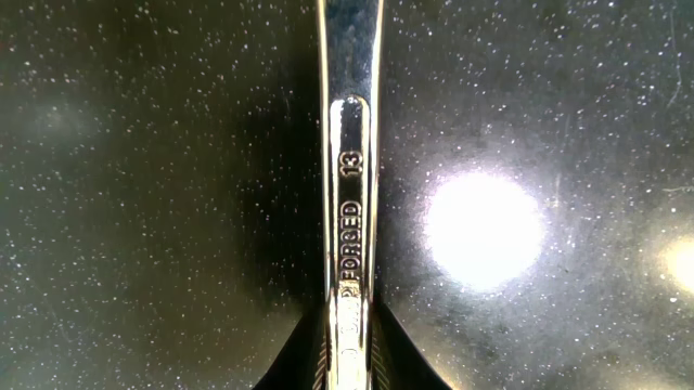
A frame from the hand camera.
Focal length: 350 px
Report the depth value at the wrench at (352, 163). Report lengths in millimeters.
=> About 81 millimeters
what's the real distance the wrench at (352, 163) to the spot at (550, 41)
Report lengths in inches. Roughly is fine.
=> About 2 inches
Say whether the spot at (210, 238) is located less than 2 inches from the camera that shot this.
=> No
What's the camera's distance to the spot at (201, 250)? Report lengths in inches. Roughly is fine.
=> About 4 inches
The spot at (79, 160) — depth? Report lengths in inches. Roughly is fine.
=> About 3 inches
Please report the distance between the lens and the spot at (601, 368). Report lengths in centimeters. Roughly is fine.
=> About 11 centimeters
